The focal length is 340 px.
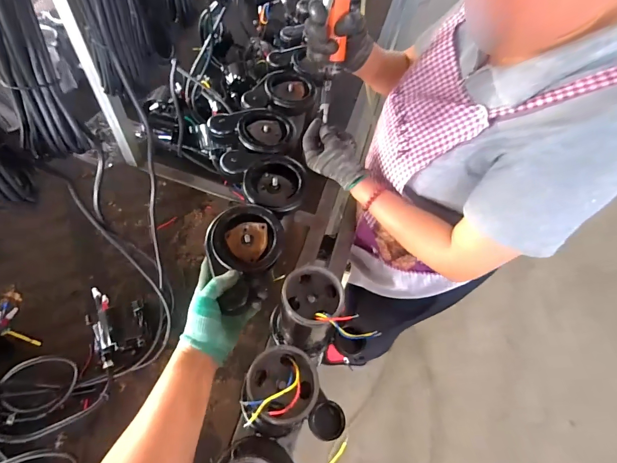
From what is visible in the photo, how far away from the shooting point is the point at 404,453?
4.177ft

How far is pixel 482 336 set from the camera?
159.4 cm

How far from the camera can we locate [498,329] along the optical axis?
5.175 ft

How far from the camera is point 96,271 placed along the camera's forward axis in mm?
652

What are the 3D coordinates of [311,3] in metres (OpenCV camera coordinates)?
(0.003, -0.334, 0.490)

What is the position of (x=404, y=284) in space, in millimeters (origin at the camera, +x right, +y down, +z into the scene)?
(197, 109, 725)

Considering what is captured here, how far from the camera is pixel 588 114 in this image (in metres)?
0.380

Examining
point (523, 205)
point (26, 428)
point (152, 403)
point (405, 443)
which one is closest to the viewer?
point (152, 403)

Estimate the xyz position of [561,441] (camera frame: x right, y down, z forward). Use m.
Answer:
(0.966, 0.806, 1.389)

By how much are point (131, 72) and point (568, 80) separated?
0.515m

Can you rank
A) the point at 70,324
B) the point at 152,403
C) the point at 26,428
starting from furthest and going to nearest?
1. the point at 70,324
2. the point at 26,428
3. the point at 152,403

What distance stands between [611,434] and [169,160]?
1.823 metres

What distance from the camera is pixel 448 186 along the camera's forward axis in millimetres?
511

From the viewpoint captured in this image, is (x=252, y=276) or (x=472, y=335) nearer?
(x=252, y=276)

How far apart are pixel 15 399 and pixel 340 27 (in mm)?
755

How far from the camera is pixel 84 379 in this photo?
541 millimetres

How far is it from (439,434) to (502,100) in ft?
4.061

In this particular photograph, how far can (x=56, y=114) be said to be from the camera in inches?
12.90

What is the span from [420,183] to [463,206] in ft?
0.232

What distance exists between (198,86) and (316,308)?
0.607 m

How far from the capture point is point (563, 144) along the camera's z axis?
15.43 inches

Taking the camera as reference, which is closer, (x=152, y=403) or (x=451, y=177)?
(x=152, y=403)

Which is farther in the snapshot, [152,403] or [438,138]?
[438,138]
